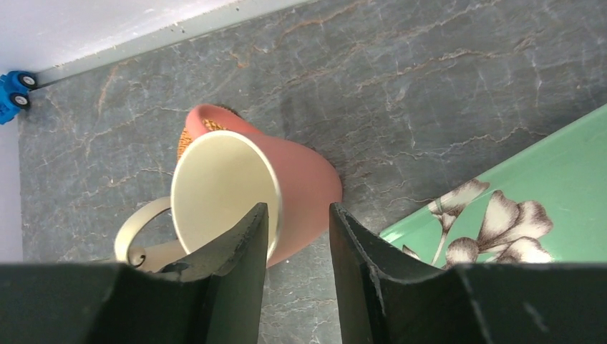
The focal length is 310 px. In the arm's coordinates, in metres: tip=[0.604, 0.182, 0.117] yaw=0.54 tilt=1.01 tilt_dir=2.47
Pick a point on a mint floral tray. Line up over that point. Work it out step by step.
Mint floral tray: pixel (521, 216)
Spot straight below the gripper: (363, 199)
Offset right in the image ≈ 0.098 m
Offset up in the image ≈ -0.008 m
Image right, in the arm's axes = (cos(yaw), sin(yaw)) = (cos(0.54), sin(0.54)) = (0.858, 0.514)
Image up, in the arm's axes = (-sin(yaw), cos(yaw)) = (-0.514, 0.858)
Move = offset right × image right + offset up × image up = 0.098 × (0.858, 0.514) + (-0.008) × (-0.514, 0.858) = (0.088, 0.044) m
New position = tip + move = (0.604, 0.182) + (0.088, 0.044) = (0.692, 0.226) m
Distance to move = √(0.088² + 0.044²) = 0.098 m
Lined up already (within 0.02 m)? 0.098 ≥ 0.02, so no
